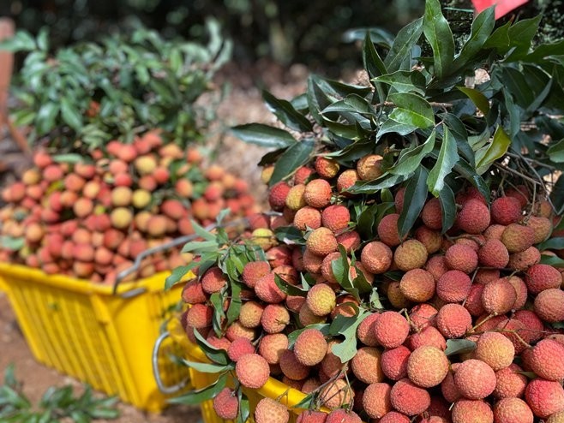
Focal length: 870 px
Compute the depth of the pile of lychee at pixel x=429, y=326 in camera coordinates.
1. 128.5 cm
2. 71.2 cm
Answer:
2
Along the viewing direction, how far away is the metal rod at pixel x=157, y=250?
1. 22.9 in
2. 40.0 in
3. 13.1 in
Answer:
2
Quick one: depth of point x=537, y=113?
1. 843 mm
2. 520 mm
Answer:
1
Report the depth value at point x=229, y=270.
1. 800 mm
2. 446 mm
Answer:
1
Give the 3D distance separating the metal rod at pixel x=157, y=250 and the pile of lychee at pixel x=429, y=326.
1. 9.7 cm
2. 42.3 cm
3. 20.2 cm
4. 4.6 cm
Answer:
2
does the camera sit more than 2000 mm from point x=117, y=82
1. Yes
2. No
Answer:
2
